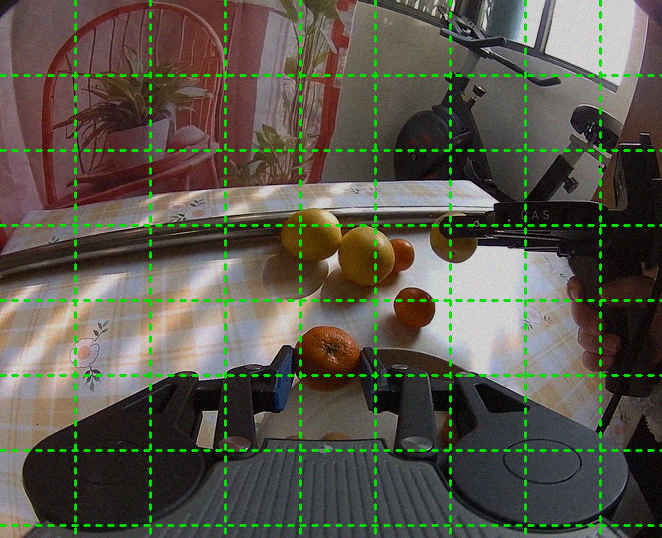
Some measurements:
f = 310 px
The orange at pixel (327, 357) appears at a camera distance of 136mm.
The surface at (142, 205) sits 370mm from the camera.
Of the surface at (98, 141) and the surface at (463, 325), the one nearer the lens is the surface at (463, 325).
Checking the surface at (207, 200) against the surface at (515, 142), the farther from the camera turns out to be the surface at (515, 142).
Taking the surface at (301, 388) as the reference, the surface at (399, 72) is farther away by 1039mm.
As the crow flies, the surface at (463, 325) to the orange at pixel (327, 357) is 210mm.
